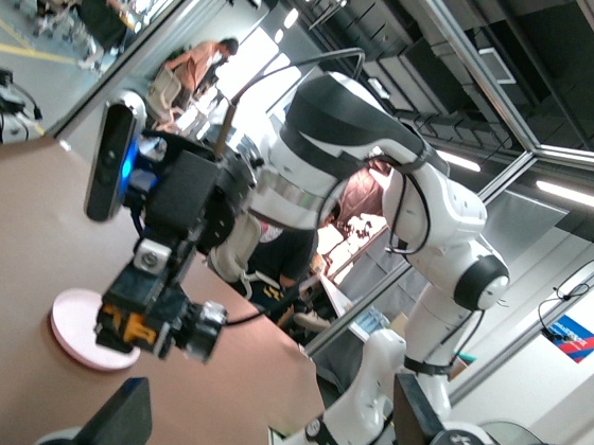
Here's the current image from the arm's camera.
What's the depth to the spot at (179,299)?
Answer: It's 36.5 centimetres away.
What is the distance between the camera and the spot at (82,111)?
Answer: Close to 130.3 centimetres.
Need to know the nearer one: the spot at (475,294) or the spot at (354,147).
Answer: The spot at (354,147) is nearer the lens.
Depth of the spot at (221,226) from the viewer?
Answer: Somewhere near 39.3 centimetres.
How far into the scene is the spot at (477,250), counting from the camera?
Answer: 63.1 centimetres from the camera.
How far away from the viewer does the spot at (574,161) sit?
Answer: Estimated at 130.9 centimetres.
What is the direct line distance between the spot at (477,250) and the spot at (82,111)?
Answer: Approximately 123.6 centimetres.
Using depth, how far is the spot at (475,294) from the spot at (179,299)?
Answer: Roughly 45.2 centimetres.
